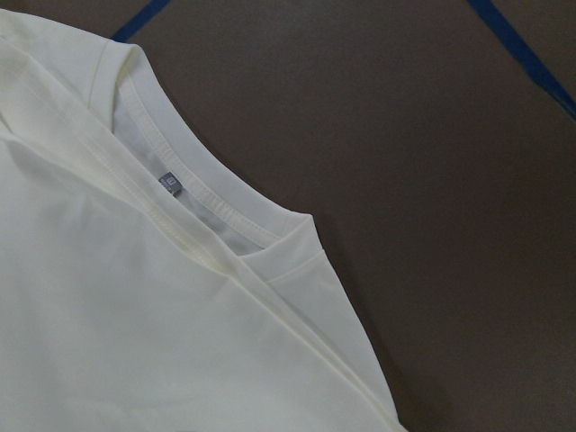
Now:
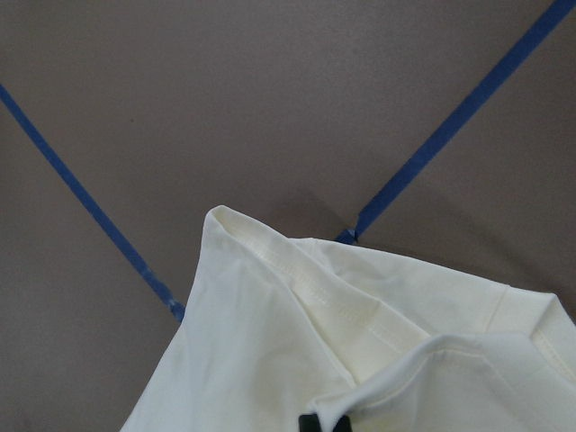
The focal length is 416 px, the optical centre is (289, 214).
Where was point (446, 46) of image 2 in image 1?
out of view
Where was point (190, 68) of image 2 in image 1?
out of view
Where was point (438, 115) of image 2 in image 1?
[125, 18]
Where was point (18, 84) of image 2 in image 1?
out of view
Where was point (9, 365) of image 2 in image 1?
out of view
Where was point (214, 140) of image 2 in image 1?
out of view
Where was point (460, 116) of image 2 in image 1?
[139, 22]
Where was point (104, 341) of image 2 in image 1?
out of view
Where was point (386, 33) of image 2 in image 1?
out of view
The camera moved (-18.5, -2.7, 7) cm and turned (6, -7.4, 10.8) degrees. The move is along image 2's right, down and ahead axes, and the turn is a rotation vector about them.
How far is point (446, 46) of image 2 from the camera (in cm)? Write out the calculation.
Match in image 1: out of view, so can't triangulate
Depth by eye ≈ 24.7 cm
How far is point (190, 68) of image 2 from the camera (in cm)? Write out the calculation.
Match in image 1: out of view, so can't triangulate
Depth by eye ≈ 31.1 cm
